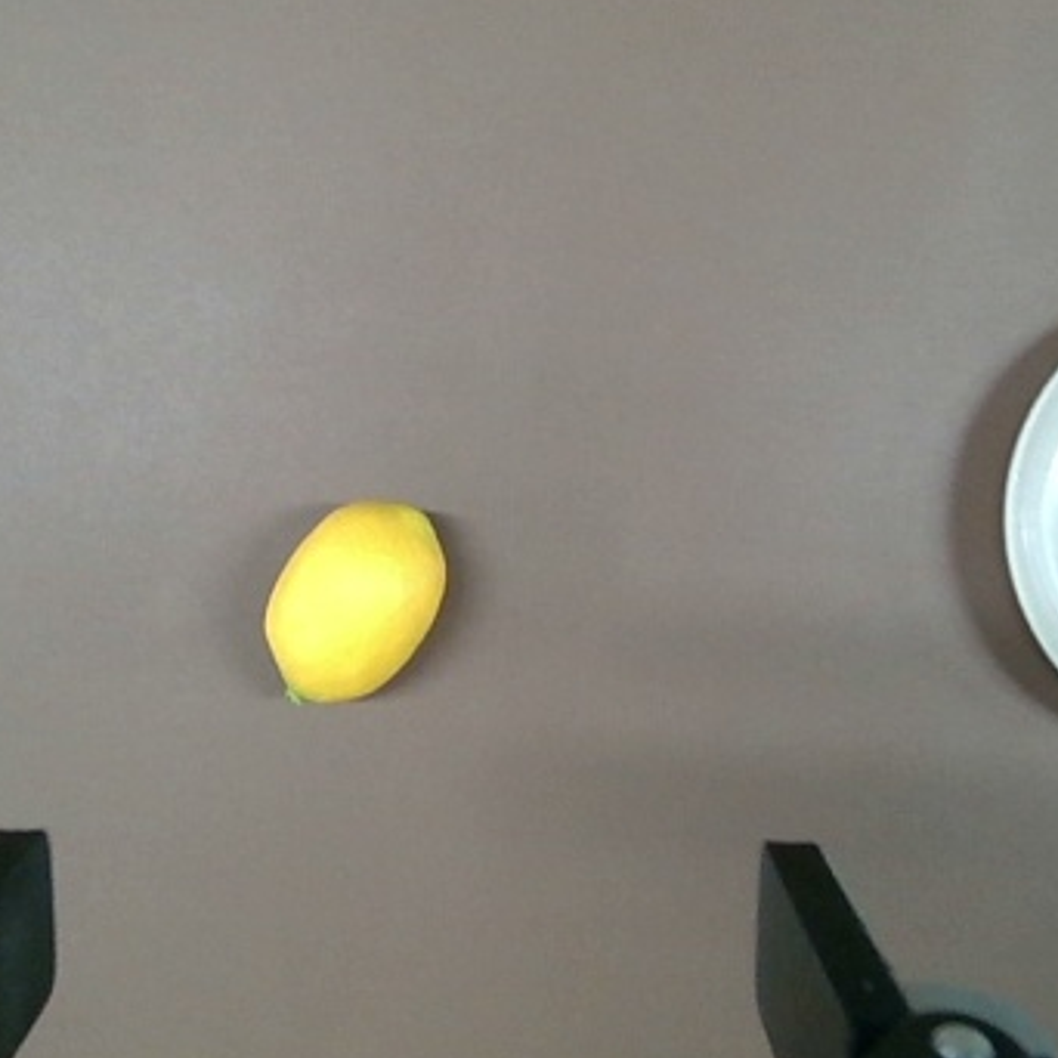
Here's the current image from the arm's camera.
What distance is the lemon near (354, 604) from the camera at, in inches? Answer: about 18.3 inches
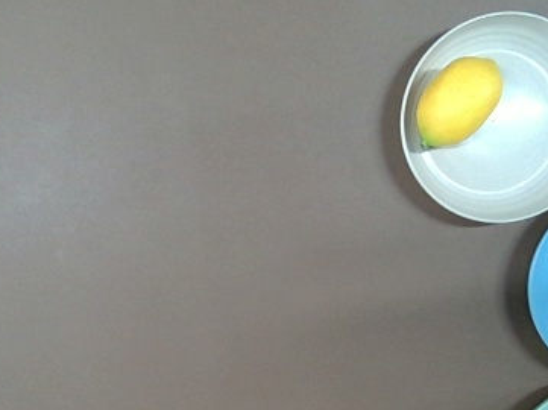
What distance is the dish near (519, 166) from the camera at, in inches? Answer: about 22.9 inches
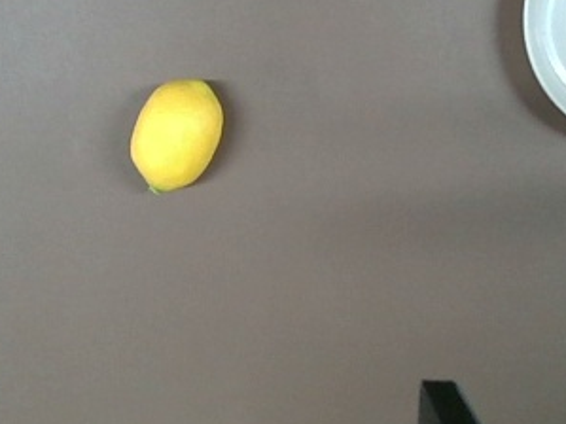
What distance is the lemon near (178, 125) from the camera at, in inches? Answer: about 20.9 inches
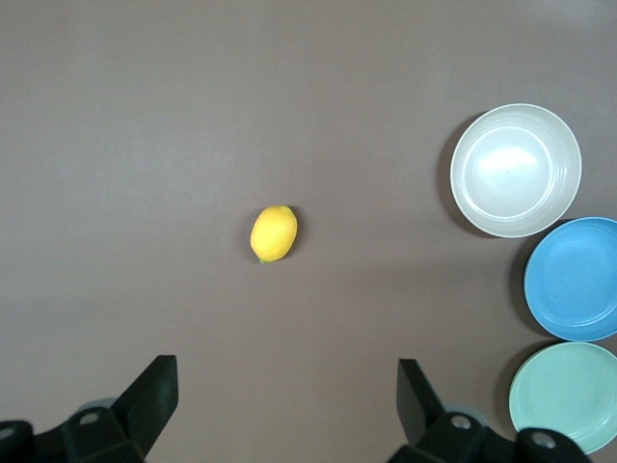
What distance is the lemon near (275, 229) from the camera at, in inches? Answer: about 20.9 inches
